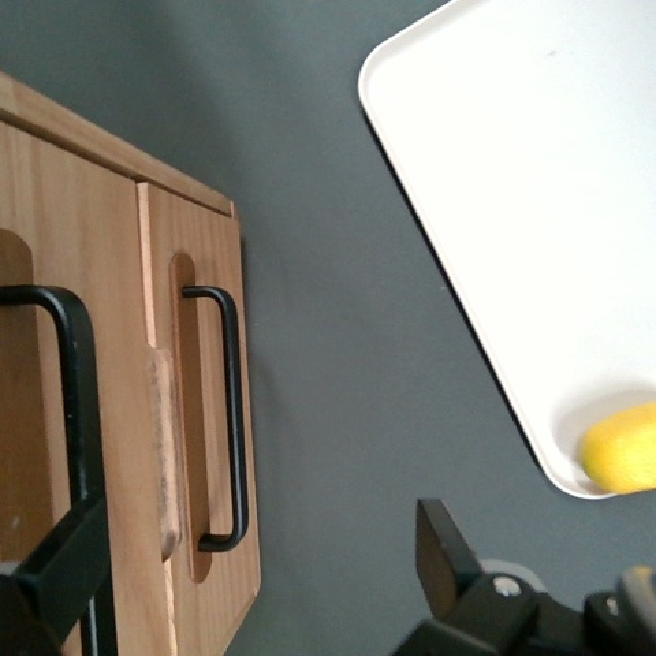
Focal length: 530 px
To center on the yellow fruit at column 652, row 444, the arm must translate right.
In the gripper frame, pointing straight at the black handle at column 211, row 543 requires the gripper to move down.
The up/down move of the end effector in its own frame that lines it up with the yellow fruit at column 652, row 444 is 47 mm down.
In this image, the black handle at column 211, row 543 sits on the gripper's left.
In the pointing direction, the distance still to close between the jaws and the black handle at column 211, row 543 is 168 mm.
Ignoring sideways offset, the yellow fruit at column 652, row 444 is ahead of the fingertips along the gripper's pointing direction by 185 mm.
